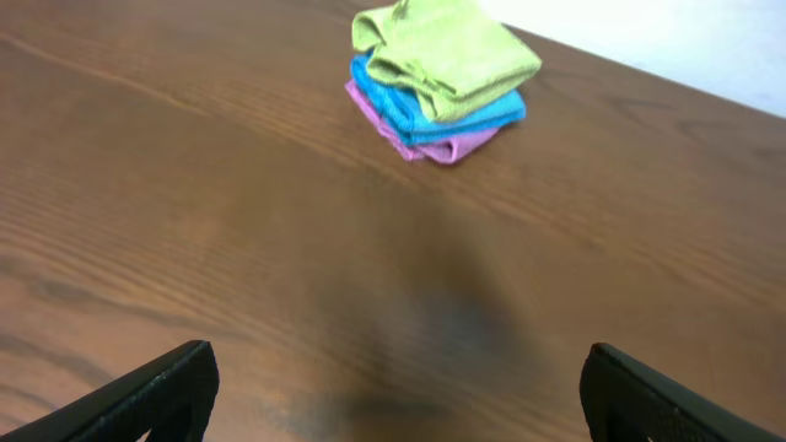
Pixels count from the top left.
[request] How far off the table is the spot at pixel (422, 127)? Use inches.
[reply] 2.2
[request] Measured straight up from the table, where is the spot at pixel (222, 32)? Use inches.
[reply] 0.0
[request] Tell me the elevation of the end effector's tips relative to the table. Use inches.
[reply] 7.7
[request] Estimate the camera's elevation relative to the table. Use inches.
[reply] 11.5
